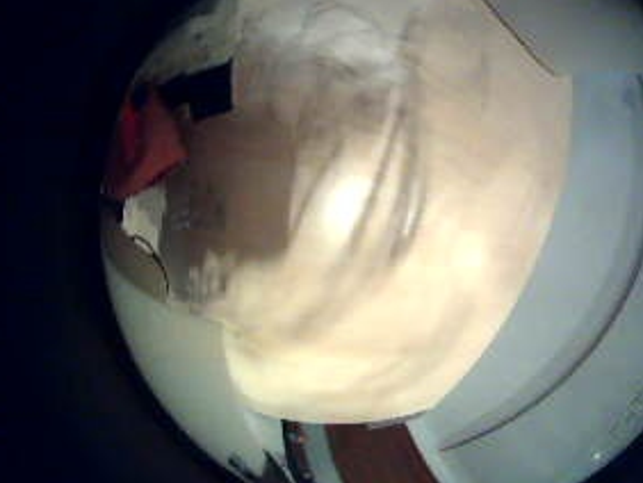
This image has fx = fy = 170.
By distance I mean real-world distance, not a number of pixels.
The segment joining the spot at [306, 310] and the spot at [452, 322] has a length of 11.5 cm.
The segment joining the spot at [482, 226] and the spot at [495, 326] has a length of 14.8 cm.
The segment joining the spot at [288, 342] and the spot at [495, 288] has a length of 17.3 cm.
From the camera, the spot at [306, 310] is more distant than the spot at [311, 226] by 2.2 cm.
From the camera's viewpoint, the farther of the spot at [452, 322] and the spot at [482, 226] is the spot at [452, 322].
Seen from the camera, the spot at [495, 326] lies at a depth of 11.5 cm.
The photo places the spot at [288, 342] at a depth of 12.2 cm.
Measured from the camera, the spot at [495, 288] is 9.3 cm away.
